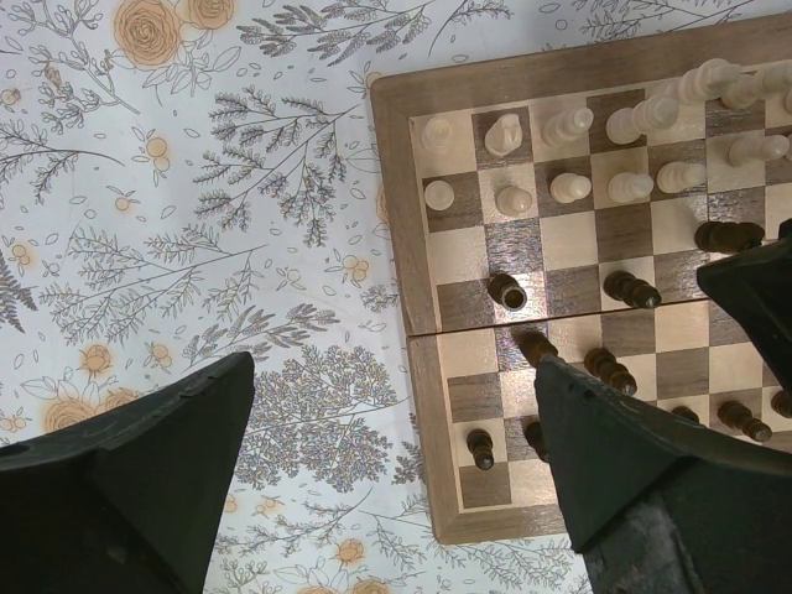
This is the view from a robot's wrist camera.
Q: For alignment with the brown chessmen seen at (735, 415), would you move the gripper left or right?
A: Right
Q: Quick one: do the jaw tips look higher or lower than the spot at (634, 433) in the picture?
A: Higher
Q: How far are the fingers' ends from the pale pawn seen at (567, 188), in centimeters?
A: About 15.2cm
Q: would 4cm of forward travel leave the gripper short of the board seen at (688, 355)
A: Yep
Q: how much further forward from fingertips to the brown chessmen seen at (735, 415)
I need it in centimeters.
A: About 4.9cm
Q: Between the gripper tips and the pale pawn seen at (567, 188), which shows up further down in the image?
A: The gripper tips
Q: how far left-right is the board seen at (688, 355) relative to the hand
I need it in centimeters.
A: 17.2cm right
